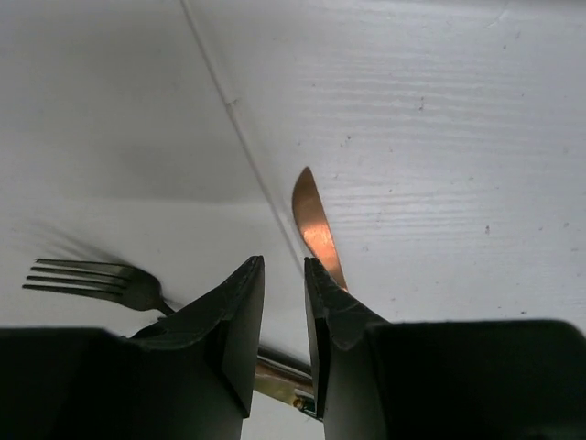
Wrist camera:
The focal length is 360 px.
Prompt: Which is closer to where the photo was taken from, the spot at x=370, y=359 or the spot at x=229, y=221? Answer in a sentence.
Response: The spot at x=370, y=359 is the nearer one.

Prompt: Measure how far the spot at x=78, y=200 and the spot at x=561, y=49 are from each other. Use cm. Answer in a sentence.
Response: I'd say 21.9 centimetres.

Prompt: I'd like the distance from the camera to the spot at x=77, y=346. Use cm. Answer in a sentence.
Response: I'd estimate 3.3 centimetres.

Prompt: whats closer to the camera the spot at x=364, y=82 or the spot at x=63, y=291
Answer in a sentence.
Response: The spot at x=364, y=82 is closest.

